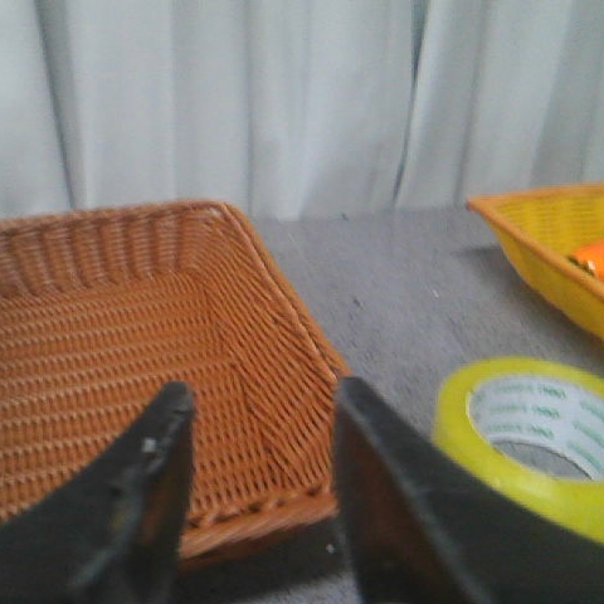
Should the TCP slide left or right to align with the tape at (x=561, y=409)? right
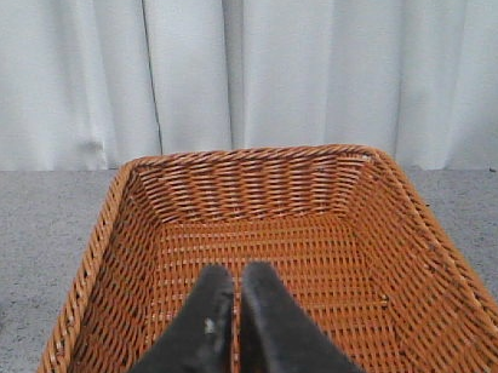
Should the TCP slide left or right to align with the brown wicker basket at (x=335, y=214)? right
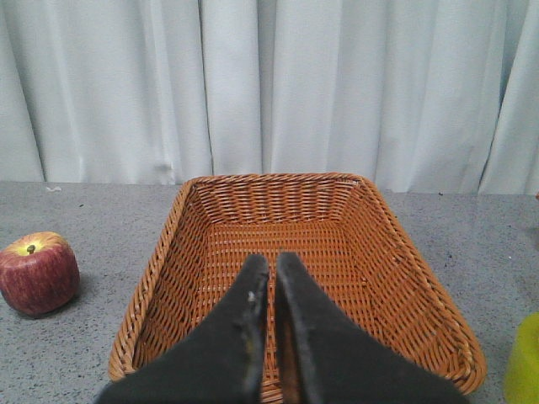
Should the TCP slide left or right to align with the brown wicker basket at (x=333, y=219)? right
